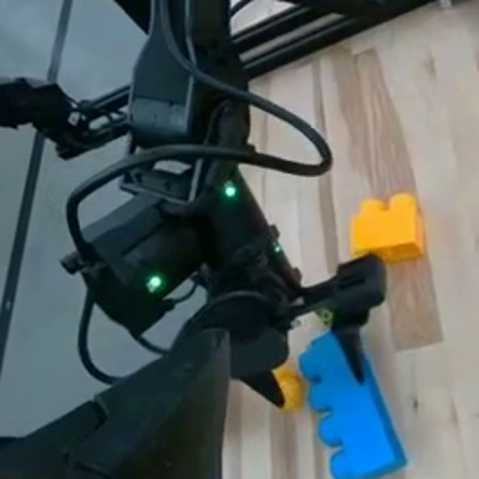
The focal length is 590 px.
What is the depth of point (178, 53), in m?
0.37
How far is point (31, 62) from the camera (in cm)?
288.4
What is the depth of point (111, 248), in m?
0.37
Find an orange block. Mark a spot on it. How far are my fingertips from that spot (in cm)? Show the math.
Where the fingertips would meet: pixel (368, 354), depth ≈ 10.9 cm
Orange block: pixel (389, 223), depth ≈ 55.5 cm
Ahead = object depth − fingertip depth = 55.5 − 10.9 = 44.6 cm
Right of the fingertips ≈ 6.3 cm
Down from the fingertips ≈ -4.8 cm
Distance = √(ahead² + right² + down²) = √(44.6² + 6.3² + (-4.8)²) = 45.3 cm
